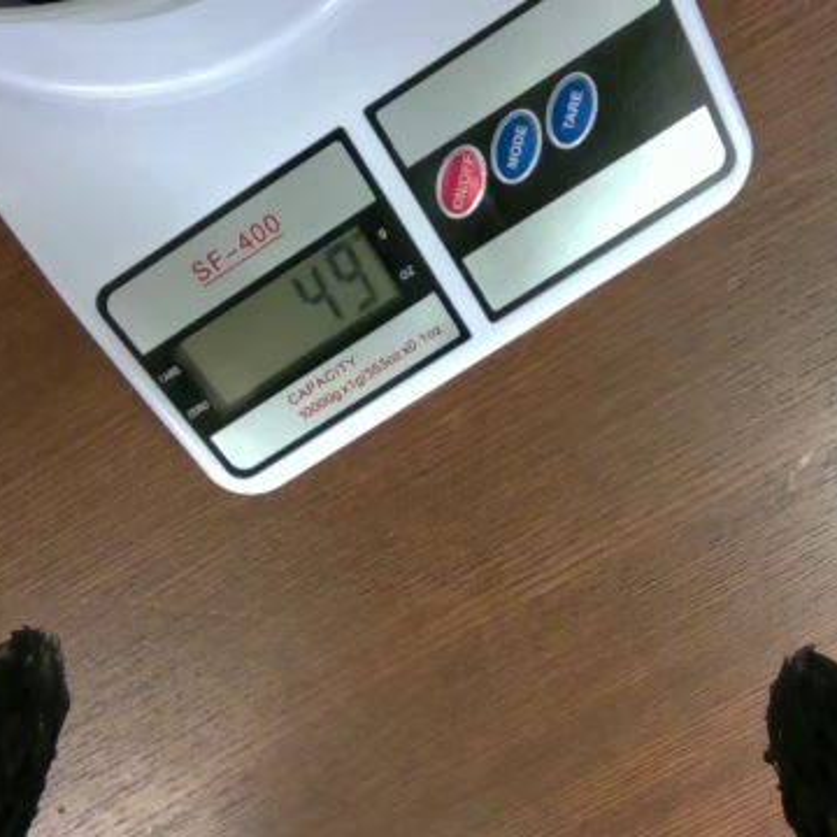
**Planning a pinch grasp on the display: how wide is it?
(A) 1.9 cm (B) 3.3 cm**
A

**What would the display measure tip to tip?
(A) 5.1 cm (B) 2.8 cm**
A

